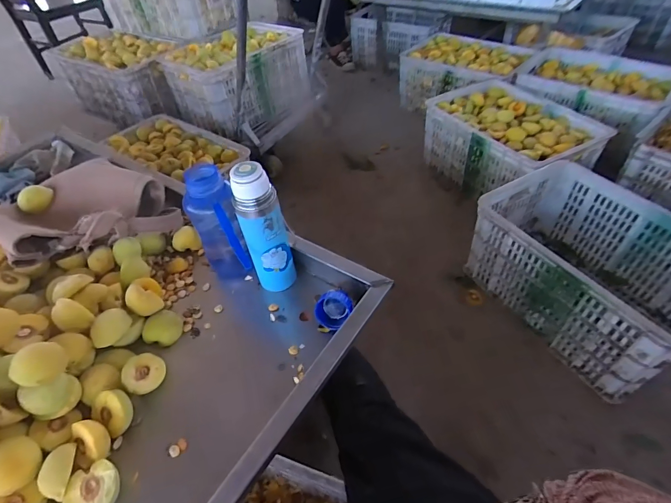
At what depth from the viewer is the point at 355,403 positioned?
664 mm

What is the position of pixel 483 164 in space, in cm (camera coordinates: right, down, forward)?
(54.6, -31.9, 137.9)

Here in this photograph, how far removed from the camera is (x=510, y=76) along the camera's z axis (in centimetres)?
170.8

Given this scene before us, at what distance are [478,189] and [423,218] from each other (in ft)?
1.289

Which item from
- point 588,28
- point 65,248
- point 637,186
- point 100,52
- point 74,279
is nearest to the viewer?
point 74,279

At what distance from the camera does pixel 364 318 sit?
0.562 meters

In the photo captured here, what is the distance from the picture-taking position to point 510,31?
212.4 cm

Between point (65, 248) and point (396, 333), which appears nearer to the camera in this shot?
point (65, 248)

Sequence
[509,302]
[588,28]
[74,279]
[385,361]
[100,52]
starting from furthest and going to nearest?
[588,28] > [100,52] > [509,302] > [385,361] > [74,279]

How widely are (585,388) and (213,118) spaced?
63.82 inches

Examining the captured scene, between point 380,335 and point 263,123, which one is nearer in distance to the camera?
point 380,335

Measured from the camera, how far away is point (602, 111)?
1506mm

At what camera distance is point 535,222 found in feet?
4.702

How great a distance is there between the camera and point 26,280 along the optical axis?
0.656m

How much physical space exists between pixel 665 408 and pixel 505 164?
813mm

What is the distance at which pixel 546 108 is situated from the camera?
4.762ft

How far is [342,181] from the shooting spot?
159.3cm

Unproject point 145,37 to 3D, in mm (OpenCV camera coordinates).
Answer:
(-918, -1032, 1807)

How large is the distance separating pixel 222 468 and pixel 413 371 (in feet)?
2.088

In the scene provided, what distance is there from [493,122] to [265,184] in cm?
113.7

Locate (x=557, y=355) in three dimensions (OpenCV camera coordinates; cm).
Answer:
(63.2, 29.6, 106.3)

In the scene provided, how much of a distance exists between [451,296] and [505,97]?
995 mm

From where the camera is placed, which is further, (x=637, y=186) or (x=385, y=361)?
(x=637, y=186)
